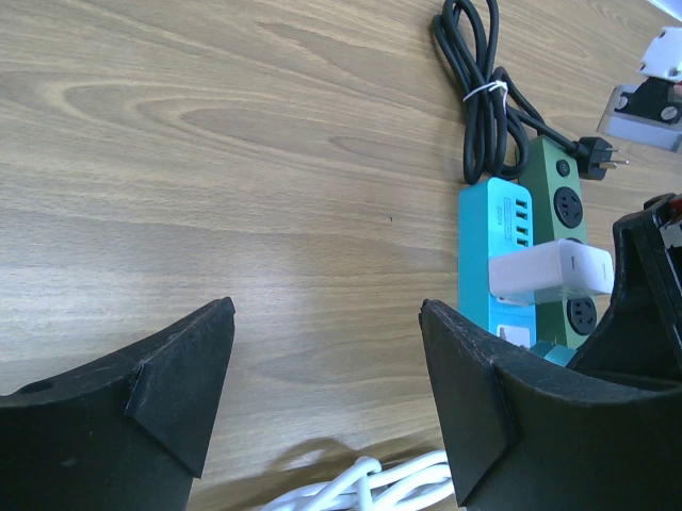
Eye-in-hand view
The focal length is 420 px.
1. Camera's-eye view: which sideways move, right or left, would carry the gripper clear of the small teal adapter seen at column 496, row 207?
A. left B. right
A
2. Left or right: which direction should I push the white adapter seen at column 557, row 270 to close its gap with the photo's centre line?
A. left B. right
A
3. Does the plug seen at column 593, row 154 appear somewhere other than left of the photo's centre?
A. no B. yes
B
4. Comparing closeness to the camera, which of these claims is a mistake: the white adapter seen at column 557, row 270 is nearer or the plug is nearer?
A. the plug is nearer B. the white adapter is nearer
A
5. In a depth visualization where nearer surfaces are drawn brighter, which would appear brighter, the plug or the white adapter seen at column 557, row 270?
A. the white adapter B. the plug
A
